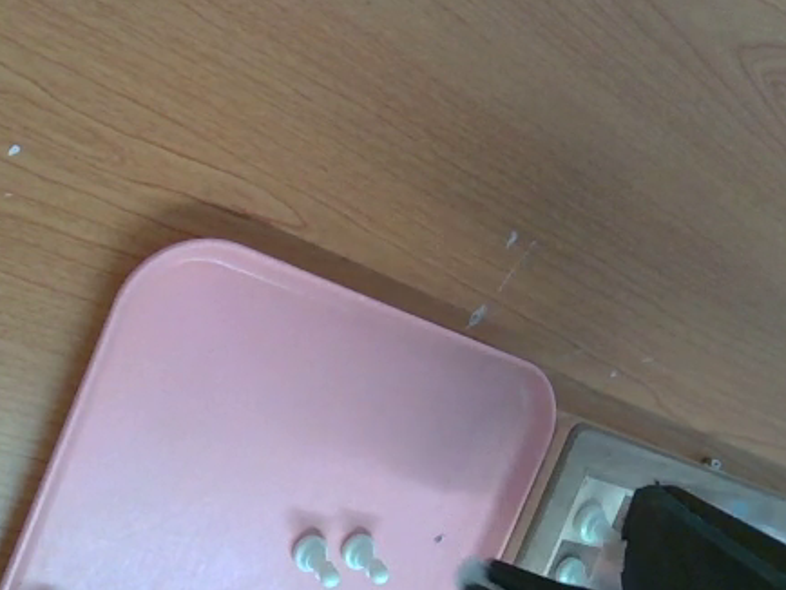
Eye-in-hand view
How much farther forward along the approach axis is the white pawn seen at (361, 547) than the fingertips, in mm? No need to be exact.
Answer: Close to 160 millimeters.
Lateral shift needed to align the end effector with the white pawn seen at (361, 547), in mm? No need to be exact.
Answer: 29 millimeters right, more or less.
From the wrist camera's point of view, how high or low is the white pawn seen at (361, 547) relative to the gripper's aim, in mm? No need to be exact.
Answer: Shift 168 millimeters down to line up.
